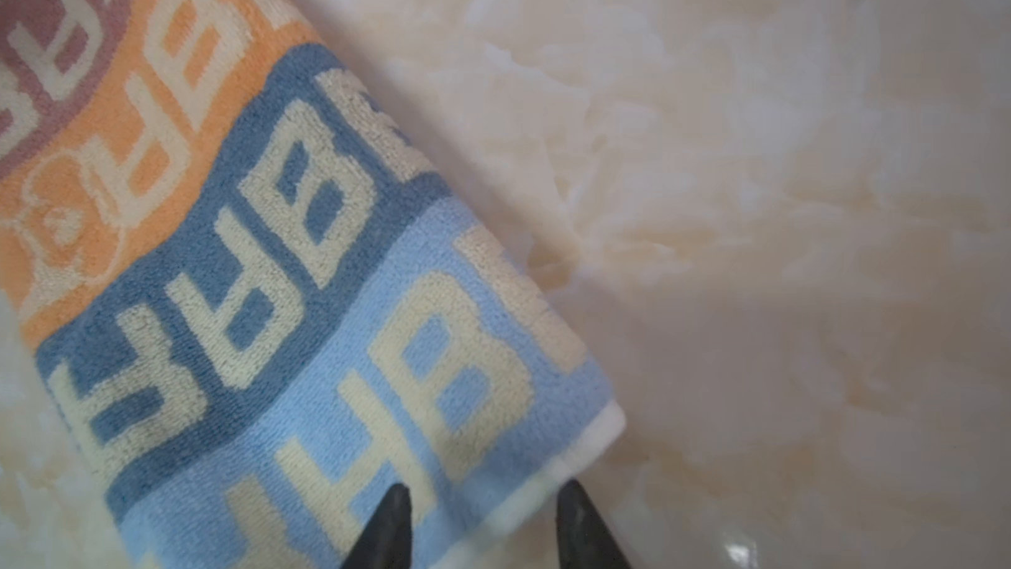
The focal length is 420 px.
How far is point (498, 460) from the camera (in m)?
0.098
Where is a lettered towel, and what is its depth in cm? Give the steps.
Position in the image: (291, 336)
Endpoints: (52, 396), (383, 113)
Size in pixels = sqrt((383 - 52)^2 + (396 - 113)^2) = 435 px
Real size: about 13.2 cm
Distance = focal length * real size / size in pixels = 420 * 13.2 / 435 = 12.7 cm
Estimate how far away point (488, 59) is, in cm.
12.6
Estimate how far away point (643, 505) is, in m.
0.109
